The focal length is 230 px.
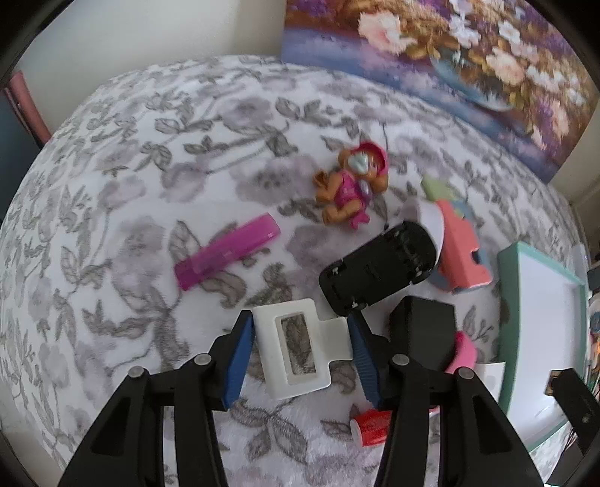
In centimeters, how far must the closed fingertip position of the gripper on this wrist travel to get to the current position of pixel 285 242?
5.9

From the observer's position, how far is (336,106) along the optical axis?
232mm

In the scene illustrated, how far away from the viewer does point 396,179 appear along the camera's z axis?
196 mm

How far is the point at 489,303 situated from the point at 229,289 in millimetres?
230

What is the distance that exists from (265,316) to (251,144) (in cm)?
16.4

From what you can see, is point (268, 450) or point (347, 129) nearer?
point (268, 450)

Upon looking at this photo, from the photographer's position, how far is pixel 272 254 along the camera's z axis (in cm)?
16.3

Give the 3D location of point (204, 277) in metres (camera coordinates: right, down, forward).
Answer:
(-0.065, 0.014, 0.147)

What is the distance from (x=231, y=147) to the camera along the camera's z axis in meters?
0.20

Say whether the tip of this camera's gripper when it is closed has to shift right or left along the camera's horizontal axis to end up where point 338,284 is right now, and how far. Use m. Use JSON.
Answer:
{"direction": "right", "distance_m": 0.024}

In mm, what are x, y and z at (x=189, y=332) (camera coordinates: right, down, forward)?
(-75, 51, 139)

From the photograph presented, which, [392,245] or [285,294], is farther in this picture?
[285,294]

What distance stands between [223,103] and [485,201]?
33.9 cm

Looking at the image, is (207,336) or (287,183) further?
(287,183)

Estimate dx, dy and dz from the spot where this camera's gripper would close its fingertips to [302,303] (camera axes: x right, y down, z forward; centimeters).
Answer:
(0.2, -1.0, -0.7)

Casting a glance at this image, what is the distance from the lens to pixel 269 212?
0.17 m

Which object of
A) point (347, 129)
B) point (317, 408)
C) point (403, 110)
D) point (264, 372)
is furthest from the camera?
point (403, 110)

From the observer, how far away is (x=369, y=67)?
0.834ft

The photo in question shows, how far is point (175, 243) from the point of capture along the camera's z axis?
0.16 metres

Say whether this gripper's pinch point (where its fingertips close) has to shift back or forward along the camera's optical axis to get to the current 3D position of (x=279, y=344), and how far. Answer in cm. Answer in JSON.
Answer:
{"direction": "back", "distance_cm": 1.9}

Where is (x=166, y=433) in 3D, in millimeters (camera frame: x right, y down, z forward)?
(-96, 128, 109)

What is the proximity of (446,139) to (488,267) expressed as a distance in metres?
0.21

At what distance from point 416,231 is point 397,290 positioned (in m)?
0.04

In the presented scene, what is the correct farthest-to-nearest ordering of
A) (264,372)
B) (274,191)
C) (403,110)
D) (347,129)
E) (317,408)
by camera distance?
(403,110) > (347,129) > (274,191) > (317,408) > (264,372)

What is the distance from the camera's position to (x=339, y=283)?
5.49 inches

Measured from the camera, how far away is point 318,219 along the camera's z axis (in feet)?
0.57

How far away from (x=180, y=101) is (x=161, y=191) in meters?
0.17
